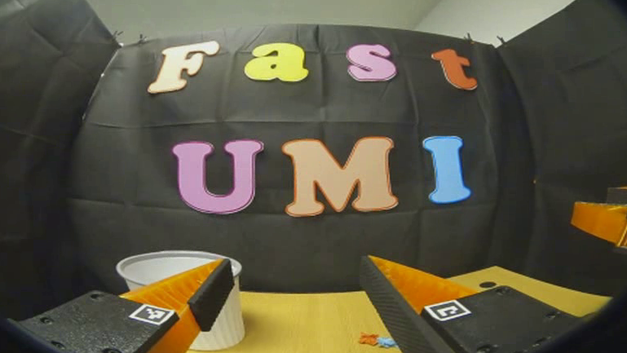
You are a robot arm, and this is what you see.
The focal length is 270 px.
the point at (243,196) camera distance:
639 mm
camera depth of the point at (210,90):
661 mm
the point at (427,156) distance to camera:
680 mm
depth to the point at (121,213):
600 mm
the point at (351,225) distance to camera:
649 mm
